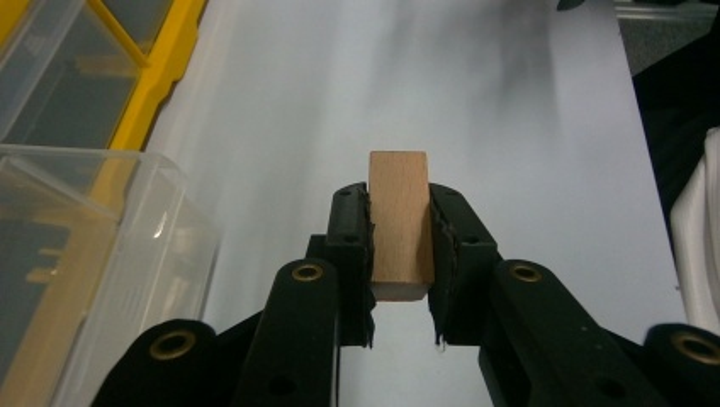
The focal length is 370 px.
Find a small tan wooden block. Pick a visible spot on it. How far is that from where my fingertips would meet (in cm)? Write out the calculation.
Where the fingertips would meet: at (391, 228), depth ≈ 11.4 cm
Small tan wooden block: at (399, 223), depth ≈ 9.2 cm
Ahead = object depth − fingertip depth = 9.2 − 11.4 = -2.2 cm
Right of the fingertips ≈ 0.0 cm
Down from the fingertips ≈ -0.3 cm
Total distance = √(ahead² + right² + down²) = √((-2.2)² + 0.0² + (-0.3)²) = 2.2 cm
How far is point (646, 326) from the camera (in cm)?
20.6
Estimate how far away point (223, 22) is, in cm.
32.6
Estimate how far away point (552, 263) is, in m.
0.222
